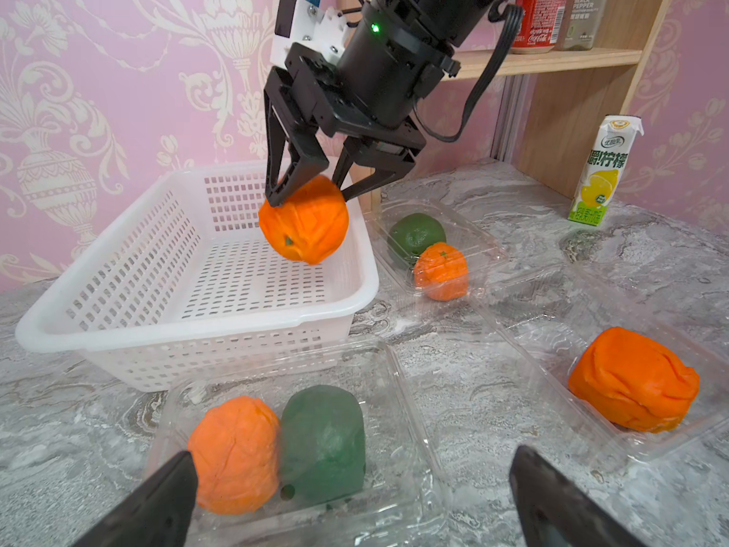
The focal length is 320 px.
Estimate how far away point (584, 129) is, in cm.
53.9
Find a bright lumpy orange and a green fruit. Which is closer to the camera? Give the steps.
Bright lumpy orange: pixel (630, 376), depth ≈ 23.2 cm
Green fruit: pixel (417, 231), depth ≈ 40.5 cm
Depths: 23.2 < 40.5
Closer: bright lumpy orange
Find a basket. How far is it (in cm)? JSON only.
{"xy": [178, 294], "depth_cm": 40.7}
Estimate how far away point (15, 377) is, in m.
0.328
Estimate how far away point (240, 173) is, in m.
0.491
